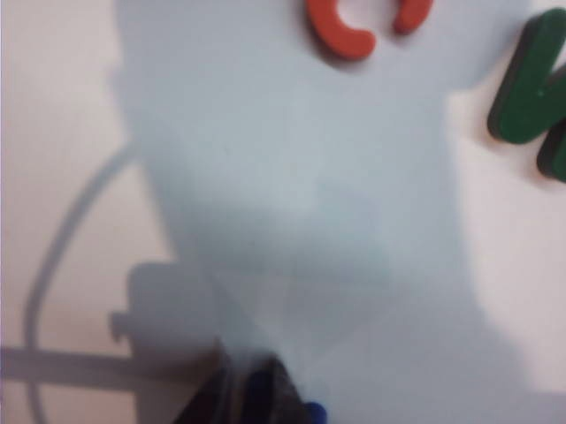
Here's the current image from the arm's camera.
How far away does point (77, 28) sit from the point where this was shot? Tell me briefly. -> Point (77, 28) lies at roughly 8.5 cm from the camera.
Estimate depth: point (408, 46). Tell me briefly. -> The distance from the camera to point (408, 46) is 8.0 cm.
From the camera, how far is point (493, 203)? Tell me briefly. -> Along the camera's viewing axis, point (493, 203) is 8.6 cm out.
So how far is point (476, 357) from point (232, 48)? Tell me briefly. -> A straight line from point (476, 357) to point (232, 48) would be 8.9 cm long.
how far away is point (523, 210) from point (77, 28)
Tell me briefly. -> A straight line from point (77, 28) to point (523, 210) would be 10.2 cm long.
How far into the scene is point (232, 48), counting from the camera? Tell me briefly. -> The depth of point (232, 48) is 8.3 cm.
From the camera, how far is point (476, 357)? Tell me briefly. -> Point (476, 357) sits 9.5 cm from the camera.
